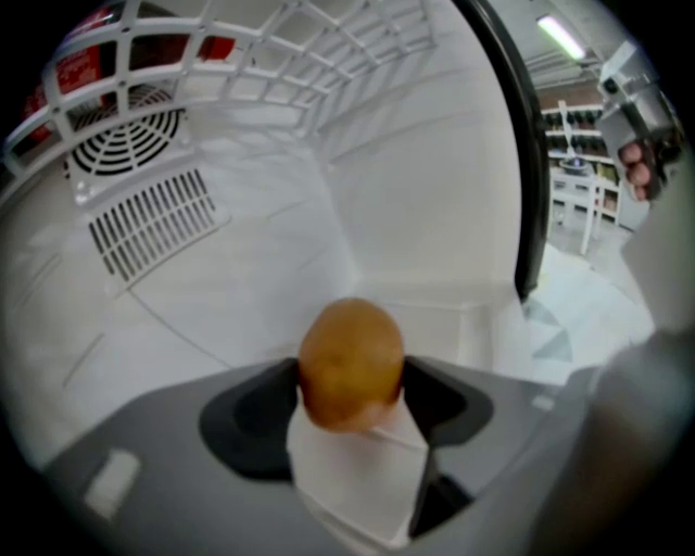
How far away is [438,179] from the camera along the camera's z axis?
12.5 centimetres

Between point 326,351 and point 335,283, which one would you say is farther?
point 335,283

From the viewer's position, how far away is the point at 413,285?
194mm

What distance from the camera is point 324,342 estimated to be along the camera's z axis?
0.08m

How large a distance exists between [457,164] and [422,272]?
118 mm

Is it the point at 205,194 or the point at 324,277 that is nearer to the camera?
the point at 205,194

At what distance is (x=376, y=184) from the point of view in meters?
0.16

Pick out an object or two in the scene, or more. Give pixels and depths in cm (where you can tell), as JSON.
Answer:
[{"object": "wire shelf", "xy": [272, 45]}, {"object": "round orange fruit", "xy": [350, 364], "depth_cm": 6.9}]

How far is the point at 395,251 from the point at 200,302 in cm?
19.5

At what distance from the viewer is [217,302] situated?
0.10m

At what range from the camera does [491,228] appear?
0.405ft

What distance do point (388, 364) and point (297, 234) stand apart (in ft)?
0.46

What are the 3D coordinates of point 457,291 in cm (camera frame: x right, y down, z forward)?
(12.2, 1.6, 16.3)

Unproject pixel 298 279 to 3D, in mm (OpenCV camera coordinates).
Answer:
(-51, 2, 159)

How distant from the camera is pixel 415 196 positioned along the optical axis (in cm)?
14.4

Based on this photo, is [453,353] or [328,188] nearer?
[453,353]

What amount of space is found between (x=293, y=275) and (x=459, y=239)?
0.17 meters

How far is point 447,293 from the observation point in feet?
0.55
